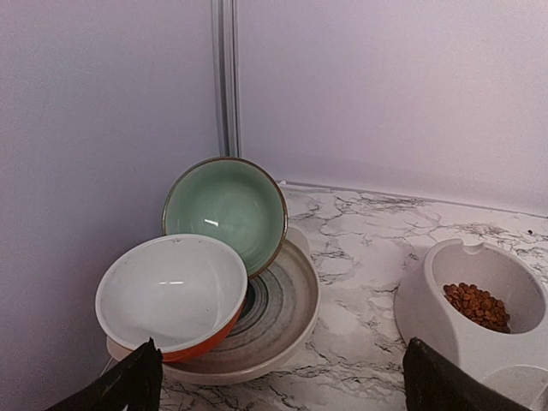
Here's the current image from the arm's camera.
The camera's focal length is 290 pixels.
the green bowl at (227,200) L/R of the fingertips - left
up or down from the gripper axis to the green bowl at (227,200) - down
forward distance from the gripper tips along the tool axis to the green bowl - 205 millimetres
